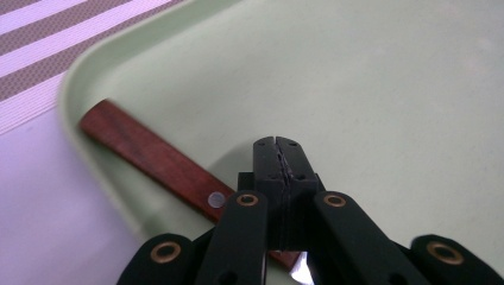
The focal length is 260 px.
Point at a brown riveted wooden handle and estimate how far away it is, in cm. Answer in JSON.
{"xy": [107, 124], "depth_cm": 10.3}
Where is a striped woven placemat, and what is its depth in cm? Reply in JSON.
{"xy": [49, 27], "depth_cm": 12.8}
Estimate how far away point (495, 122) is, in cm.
14.7
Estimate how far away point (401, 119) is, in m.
0.138
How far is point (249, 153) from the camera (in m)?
0.117
